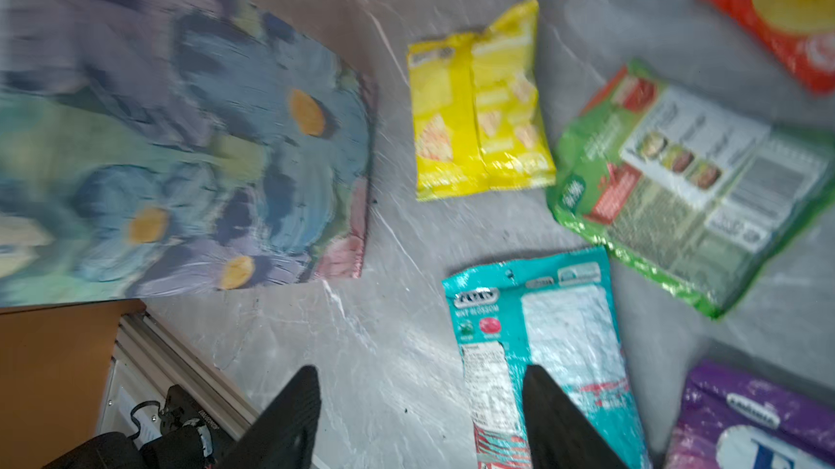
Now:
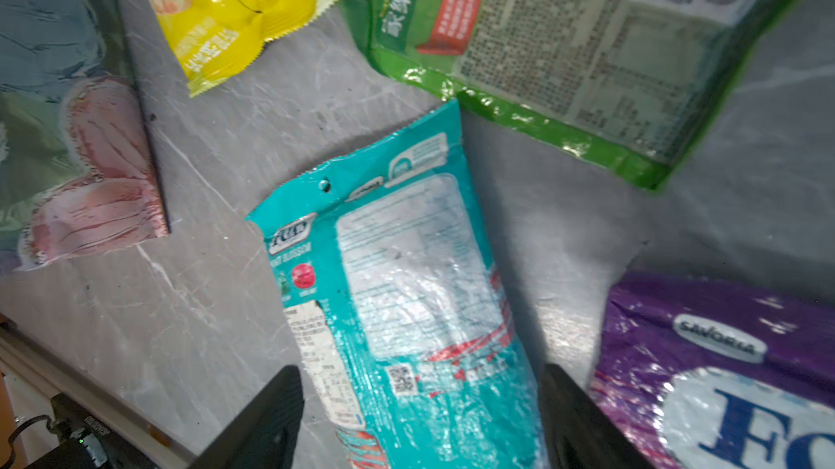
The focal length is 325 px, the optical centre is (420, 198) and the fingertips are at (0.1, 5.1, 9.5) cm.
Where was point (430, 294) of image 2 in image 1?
[584, 350]
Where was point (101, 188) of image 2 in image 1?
[349, 241]
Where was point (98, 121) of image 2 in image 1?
[358, 202]
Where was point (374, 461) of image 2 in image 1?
[520, 460]
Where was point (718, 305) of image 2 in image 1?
[752, 391]
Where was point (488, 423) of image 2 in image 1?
[614, 436]
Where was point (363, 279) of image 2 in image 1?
[538, 334]
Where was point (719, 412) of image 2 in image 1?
[754, 453]
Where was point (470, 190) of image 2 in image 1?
[611, 298]
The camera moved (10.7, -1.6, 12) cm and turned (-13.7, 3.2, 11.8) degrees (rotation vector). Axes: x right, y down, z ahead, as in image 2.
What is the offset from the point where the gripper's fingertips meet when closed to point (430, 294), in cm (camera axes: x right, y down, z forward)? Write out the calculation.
In image 1: (584, 350)
Lens distortion: small
With the camera's turn undone = (584, 350) rotated by (13.7, -3.2, -11.8) degrees = (570, 230)
Disparity in x = 570 - 430 = 140 px
Pixels from centre = 570 - 420 = 150 px
Depth = (focal length × move right - pixels from centre × move ahead) / disparity = (325 × 10.7 - 150 × 12) / 140 = (3477.5 - 1800) / 140 = 1677.5 / 140 = 12.0 cm
Right of the camera ≈ 0.4 cm
Down from the camera ≈ 3.3 cm
Offset = (right, down, depth) - fingertips = (0.4, 3.3, 12.0) - (0.1, 5.1, 9.5) = (0.3, -1.8, 2.5) cm
Between the fingers? no
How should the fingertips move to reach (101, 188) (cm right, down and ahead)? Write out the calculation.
In image 1: (349, 241)
Lens distortion: small
With the camera's turn undone = (349, 241) rotated by (13.7, -3.2, -11.8) degrees = (333, 179)
Disparity in x = 333 - 101 = 232 px
Pixels from centre = 333 - 420 = -87 px
Depth = (focal length × move right - pixels from centre × move ahead) / disparity = (325 × 10.7 - (-87) × 12) / 232 = (3477.5 - (-1044)) / 232 = 4521.5 / 232 = 19.5 cm
Right of the camera = (x - centre x) × depth / focal length = (101 - 420) × 19.5 / 325 = -19.1 cm
Down from the camera = (y - centre y) × depth / focal length = (188 - 198) × 19.5 / 325 = -0.6 cm
Offset = (right, down, depth) - fingertips = (-19.1, -0.6, 19.5) - (0.1, 5.1, 9.5) = (-19.2, -5.7, 10.0) cm
Between the fingers? no
